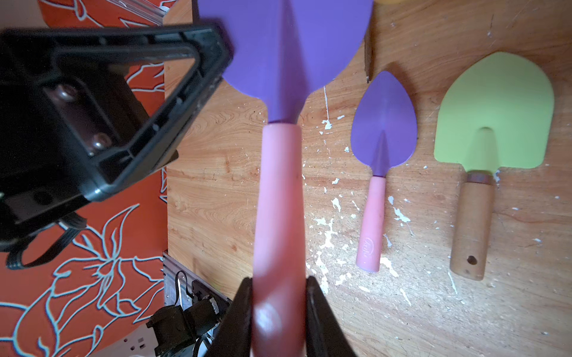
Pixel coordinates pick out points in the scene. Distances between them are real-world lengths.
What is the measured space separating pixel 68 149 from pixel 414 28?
1.008ft

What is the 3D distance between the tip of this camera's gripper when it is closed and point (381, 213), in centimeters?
18.0

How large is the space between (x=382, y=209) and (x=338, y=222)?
0.07m

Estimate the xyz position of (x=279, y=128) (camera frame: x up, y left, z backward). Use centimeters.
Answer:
(1.8, 0.0, -8.4)

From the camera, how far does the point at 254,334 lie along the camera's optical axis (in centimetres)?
6.4

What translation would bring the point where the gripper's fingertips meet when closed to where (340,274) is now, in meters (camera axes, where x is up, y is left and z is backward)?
(-0.083, -0.086, -0.191)

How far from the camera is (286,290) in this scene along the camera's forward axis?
0.07 m

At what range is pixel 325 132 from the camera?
0.29m

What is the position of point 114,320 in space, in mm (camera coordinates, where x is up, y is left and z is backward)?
(-410, 495, -598)

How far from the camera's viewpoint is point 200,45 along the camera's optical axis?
0.09 metres

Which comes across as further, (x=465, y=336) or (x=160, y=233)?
(x=160, y=233)

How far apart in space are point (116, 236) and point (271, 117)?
0.72m

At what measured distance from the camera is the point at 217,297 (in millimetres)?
482

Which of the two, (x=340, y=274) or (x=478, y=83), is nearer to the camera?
(x=478, y=83)

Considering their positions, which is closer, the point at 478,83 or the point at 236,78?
the point at 236,78

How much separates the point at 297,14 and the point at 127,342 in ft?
1.66

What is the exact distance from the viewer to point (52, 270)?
0.50 metres

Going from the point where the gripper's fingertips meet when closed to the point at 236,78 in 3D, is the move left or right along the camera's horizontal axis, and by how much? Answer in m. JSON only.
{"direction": "left", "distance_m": 0.022}

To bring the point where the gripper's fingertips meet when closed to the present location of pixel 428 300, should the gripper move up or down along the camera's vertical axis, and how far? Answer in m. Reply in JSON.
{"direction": "down", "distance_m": 0.080}

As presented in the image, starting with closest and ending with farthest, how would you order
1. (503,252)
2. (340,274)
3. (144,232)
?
(503,252)
(340,274)
(144,232)

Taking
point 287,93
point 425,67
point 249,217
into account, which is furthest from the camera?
point 249,217

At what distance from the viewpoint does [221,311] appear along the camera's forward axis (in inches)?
18.58

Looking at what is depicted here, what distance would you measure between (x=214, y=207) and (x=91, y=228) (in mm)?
372

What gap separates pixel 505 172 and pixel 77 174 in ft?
1.00

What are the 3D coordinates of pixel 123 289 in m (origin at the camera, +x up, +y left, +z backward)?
(-0.330, 0.479, -0.612)

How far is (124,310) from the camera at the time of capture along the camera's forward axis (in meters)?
0.62

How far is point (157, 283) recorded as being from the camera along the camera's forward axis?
2.250 feet
